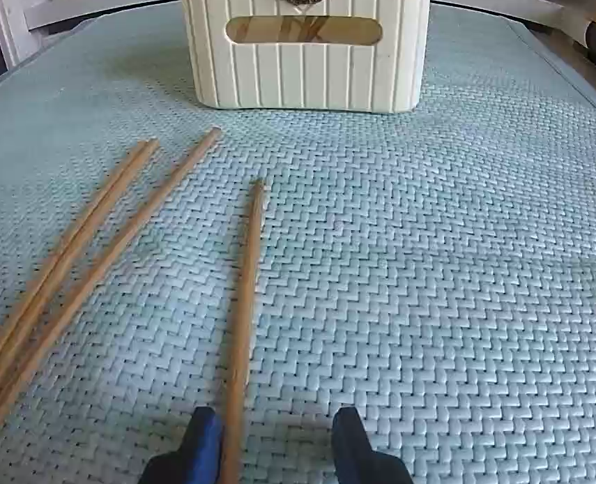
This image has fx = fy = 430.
Question: If I'm looking through this camera, how far away is pixel (100, 8)? No need to be exact.
Answer: around 27 inches

Question: If I'm looking through this camera, how far away is the woven teal mat located at (492, 312)? No need to be exact.
Answer: around 6 inches

Question: If I'm looking through this camera, how far away is the cream holder located at (304, 33)? No need to be exact.
Answer: around 10 inches

Question: If I'm looking through this camera, how far away is the single chopstick located at (239, 339)? No need to be exact.
Answer: around 6 inches

Question: If I'm looking through this camera, how far away is pixel (351, 134)? No need to be exact.
Answer: around 10 inches

